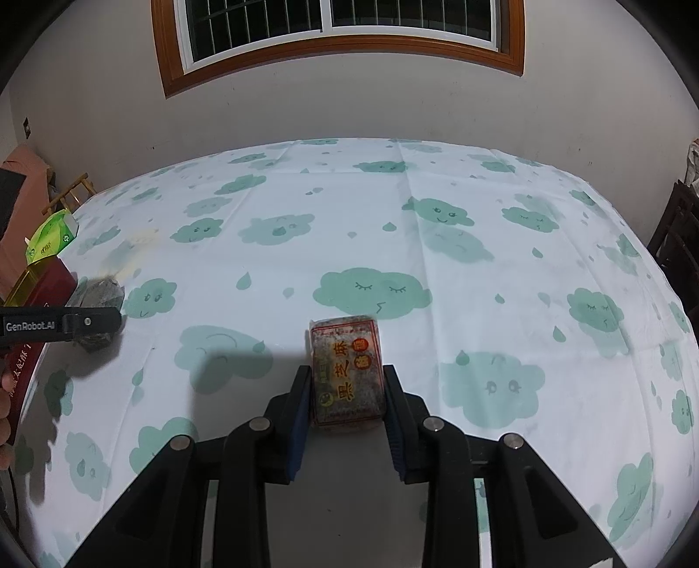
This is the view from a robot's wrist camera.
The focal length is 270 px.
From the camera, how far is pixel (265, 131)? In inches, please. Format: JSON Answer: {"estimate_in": 36.7}
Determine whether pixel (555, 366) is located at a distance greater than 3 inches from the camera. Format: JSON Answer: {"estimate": true}
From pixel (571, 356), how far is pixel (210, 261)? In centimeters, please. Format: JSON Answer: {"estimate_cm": 27.2}
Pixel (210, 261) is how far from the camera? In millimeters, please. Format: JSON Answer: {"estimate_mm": 199}
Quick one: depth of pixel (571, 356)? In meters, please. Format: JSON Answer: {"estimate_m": 0.122}
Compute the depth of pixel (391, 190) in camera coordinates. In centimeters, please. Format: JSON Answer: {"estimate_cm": 25.4}
